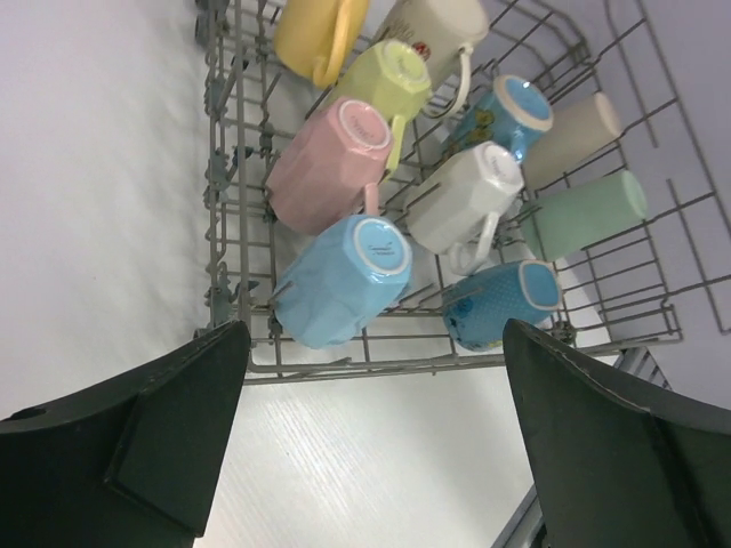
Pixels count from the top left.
Operator: how far away is point [448, 333] from the camera in this shot
Answer in inches. Tell me briefly.
Robot: Roughly 20.4 in.
Operator: Point [537, 306] — depth in inches? Tell me briefly.
Robot: It's about 15.9 in away.
Operator: Point [102, 330] — depth in inches? Tell me briefly.
Robot: Around 13.8 in.
Operator: Report the depth value at point [288, 422]. Answer in inches. Tell me briefly.
Robot: 15.9 in.
